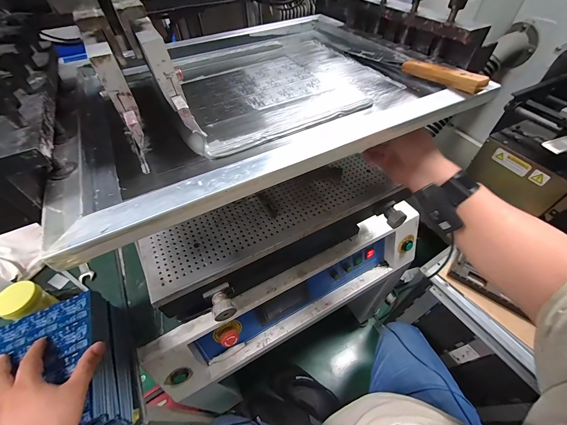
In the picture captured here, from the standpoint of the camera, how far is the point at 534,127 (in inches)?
30.22

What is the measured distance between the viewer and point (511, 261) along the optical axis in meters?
0.330

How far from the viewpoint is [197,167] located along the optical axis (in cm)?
27.3

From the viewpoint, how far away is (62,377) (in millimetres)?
353

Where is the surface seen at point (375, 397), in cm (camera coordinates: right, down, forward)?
(15.6, 31.5, 43.4)

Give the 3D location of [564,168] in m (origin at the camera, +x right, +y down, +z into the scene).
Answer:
(0.755, -0.118, 0.688)

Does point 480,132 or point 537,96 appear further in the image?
point 480,132

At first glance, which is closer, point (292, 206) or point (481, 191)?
point (481, 191)

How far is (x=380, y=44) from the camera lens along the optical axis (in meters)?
0.437

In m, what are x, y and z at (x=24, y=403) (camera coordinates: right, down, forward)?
(-0.300, 0.222, 0.296)

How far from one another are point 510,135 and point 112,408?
1145mm

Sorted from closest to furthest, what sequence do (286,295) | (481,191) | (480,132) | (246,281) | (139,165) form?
(139,165) → (481,191) → (246,281) → (286,295) → (480,132)

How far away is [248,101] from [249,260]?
23.0 cm

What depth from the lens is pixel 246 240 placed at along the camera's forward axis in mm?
399

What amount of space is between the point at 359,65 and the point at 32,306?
0.716 meters

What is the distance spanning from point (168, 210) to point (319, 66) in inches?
14.60

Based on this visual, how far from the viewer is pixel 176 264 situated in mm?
375

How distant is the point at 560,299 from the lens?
295mm

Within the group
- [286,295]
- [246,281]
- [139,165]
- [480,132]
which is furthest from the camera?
[480,132]

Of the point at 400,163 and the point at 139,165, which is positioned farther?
the point at 400,163

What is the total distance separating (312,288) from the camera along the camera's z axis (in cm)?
65.7

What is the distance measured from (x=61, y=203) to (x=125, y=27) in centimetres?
16.4

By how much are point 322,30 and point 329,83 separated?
0.807ft
